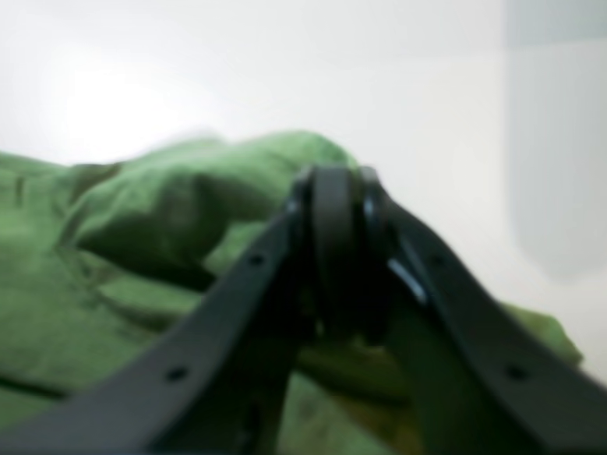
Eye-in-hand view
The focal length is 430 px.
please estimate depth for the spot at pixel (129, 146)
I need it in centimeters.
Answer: About 23.9 centimeters
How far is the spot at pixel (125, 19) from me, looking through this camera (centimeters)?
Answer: About 26.6 centimeters
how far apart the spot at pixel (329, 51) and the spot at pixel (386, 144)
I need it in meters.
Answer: About 0.071 meters
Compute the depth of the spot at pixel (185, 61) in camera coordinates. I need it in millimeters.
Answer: About 258 millimeters
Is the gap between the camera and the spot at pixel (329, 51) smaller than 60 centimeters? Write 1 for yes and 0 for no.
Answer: 1
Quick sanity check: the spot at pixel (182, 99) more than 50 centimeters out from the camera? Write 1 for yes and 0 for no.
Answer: 0
